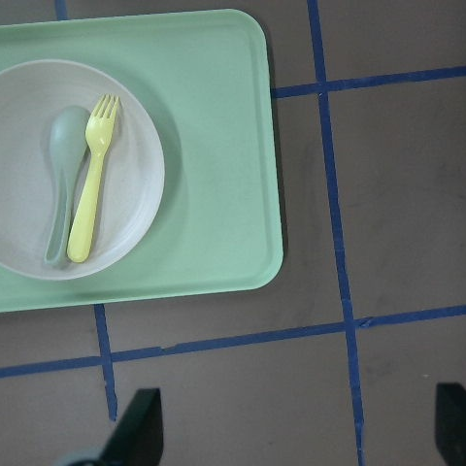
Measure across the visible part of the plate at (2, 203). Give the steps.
Real size ~ 20.2 cm
Edge pixels: (56, 59), (56, 279)
Apparent size = 279 - 59 = 220 px
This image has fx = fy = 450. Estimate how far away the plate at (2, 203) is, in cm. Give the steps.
Distance = focal length * real size / apparent size = 450 * 20.2 / 220 = 41.3 cm
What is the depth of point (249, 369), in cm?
45.7
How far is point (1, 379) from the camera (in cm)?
44.4
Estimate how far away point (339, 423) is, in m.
0.466
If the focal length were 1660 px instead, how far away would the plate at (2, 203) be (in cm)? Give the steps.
Distance = focal length * real size / apparent size = 1660 * 20.2 / 220 = 152.4 cm
